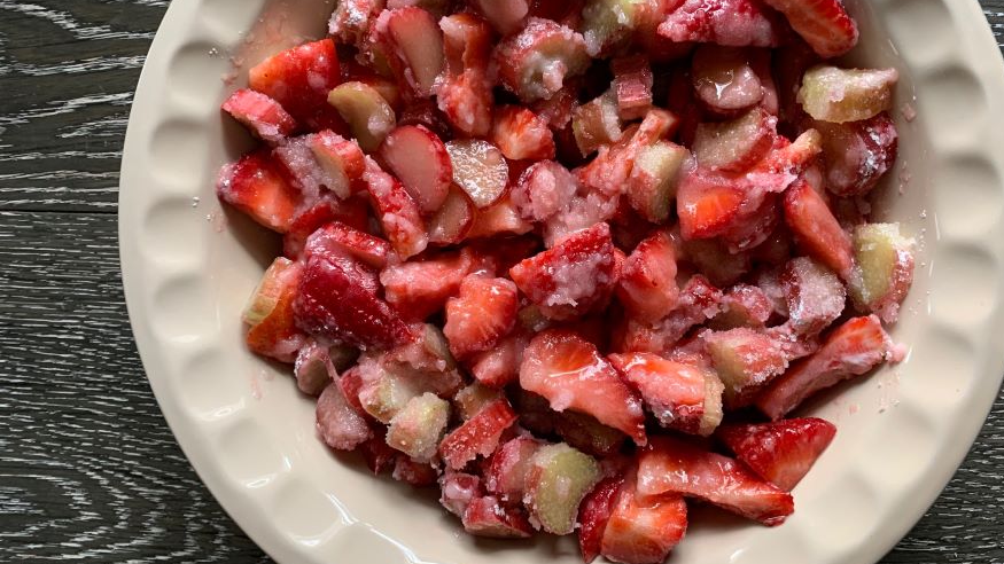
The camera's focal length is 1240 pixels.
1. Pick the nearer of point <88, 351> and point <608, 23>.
point <608, 23>
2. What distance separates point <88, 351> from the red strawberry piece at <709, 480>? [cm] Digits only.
21.8
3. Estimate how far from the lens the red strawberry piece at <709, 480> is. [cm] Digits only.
35.0
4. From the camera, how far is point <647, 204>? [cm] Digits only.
35.3
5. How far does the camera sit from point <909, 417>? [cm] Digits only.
34.5
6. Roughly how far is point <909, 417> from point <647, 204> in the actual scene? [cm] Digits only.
9.4
